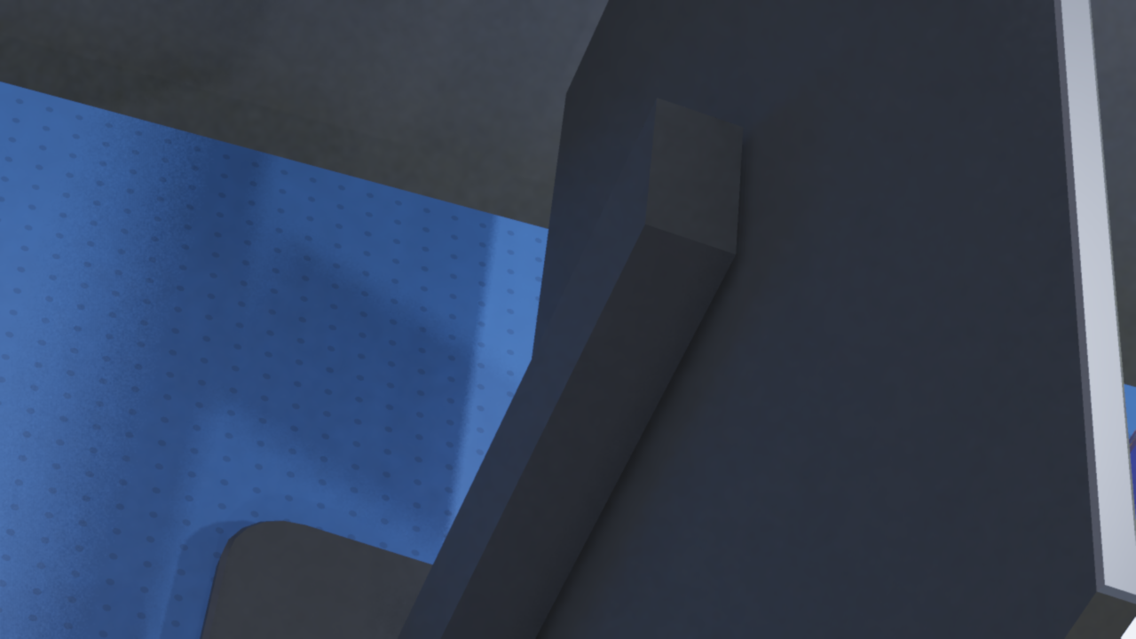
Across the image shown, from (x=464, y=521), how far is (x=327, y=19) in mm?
374

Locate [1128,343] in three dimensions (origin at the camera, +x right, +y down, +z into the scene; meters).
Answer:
(0.244, 0.011, 1.385)

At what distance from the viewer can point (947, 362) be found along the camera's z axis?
0.610m

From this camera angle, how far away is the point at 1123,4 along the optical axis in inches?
49.73

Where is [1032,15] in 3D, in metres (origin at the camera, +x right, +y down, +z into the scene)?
(0.092, -0.060, 0.629)

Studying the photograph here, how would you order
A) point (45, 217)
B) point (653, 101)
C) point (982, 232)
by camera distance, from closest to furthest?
point (982, 232), point (653, 101), point (45, 217)

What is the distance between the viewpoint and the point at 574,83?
1.191 m

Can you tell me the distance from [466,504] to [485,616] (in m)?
0.050

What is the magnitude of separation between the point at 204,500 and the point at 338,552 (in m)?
0.050

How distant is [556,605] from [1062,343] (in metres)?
0.377

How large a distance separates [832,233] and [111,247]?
0.488 metres

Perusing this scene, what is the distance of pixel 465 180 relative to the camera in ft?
4.328

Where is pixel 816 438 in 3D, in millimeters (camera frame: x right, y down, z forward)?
(54, 26, 686)

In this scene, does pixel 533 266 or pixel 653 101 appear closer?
pixel 653 101

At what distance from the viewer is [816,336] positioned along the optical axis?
2.347 ft

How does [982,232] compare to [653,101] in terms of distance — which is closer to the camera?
[982,232]

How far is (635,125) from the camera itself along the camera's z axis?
1.032 metres

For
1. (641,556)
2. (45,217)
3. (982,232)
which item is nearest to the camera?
(982,232)

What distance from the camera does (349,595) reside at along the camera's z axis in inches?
41.85

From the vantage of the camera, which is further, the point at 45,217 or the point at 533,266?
the point at 533,266

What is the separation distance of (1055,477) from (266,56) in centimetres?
78.4

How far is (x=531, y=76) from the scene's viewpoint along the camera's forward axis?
1284 millimetres

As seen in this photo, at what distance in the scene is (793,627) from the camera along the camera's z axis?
2.153 feet
